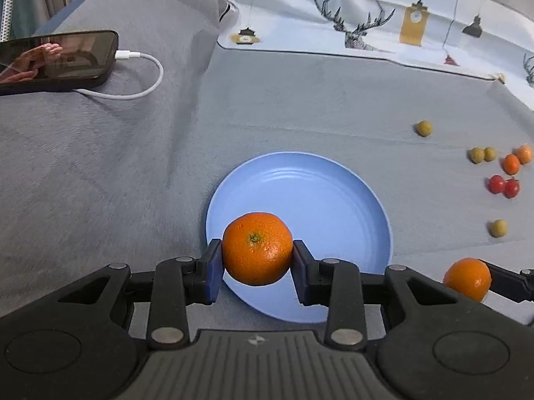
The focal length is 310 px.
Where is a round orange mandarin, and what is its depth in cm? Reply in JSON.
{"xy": [257, 248], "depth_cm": 12.7}
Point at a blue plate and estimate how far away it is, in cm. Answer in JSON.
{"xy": [309, 198], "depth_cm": 35.4}
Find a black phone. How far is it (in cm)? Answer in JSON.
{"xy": [42, 63], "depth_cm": 20.6}
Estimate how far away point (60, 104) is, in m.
0.203
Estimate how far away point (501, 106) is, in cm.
52.9
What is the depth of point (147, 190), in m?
0.270
